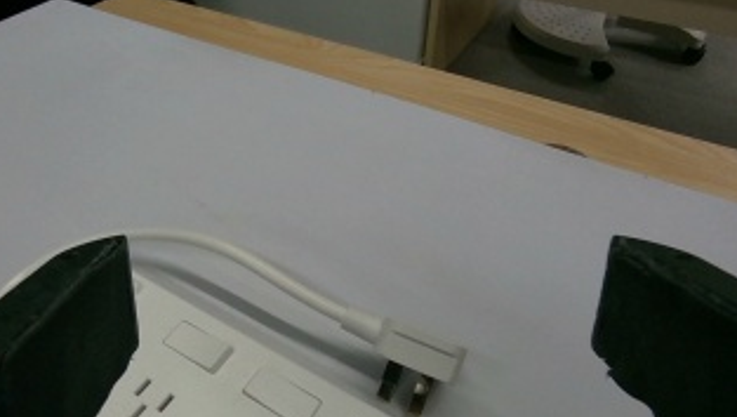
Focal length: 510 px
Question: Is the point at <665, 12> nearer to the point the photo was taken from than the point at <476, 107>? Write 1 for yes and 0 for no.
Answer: 0

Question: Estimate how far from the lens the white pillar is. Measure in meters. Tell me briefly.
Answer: I don't see a white pillar.

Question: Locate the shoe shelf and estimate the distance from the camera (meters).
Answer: I can't find the shoe shelf in this picture.

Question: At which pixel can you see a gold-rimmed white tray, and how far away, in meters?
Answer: I don't see any gold-rimmed white tray in this image.

